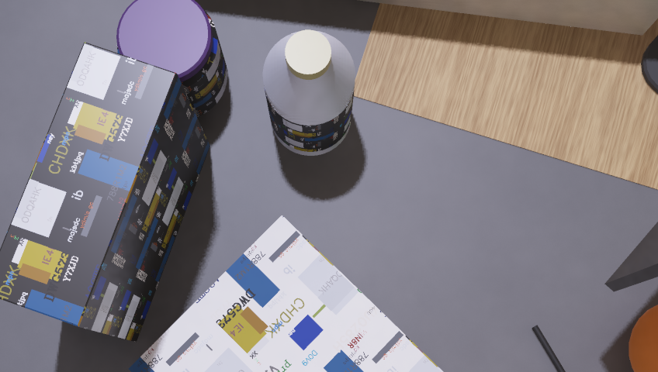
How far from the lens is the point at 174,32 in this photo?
2.559 feet

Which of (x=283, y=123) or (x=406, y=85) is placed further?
(x=406, y=85)

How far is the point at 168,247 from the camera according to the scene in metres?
0.848

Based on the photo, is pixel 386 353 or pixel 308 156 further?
pixel 308 156

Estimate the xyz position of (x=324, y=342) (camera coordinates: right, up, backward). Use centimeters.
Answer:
(-0.3, -11.6, -81.7)

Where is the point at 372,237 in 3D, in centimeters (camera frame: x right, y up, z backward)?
(3.4, -4.0, -86.5)

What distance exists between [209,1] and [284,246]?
8.53 inches

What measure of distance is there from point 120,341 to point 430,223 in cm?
25.6

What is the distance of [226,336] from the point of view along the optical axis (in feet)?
2.681

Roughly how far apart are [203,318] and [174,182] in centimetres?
10.8

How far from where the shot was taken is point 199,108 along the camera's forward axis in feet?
2.809

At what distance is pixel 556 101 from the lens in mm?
884

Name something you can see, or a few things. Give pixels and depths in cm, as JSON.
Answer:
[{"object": "box", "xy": [105, 196], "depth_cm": 66.1}, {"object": "jar", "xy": [177, 46], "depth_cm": 77.8}]

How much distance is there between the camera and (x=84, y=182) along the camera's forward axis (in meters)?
0.662

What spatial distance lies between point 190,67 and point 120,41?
53 mm

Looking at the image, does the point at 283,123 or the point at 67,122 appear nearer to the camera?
the point at 67,122

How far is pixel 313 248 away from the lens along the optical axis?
83.0cm

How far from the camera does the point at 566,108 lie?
0.883 metres
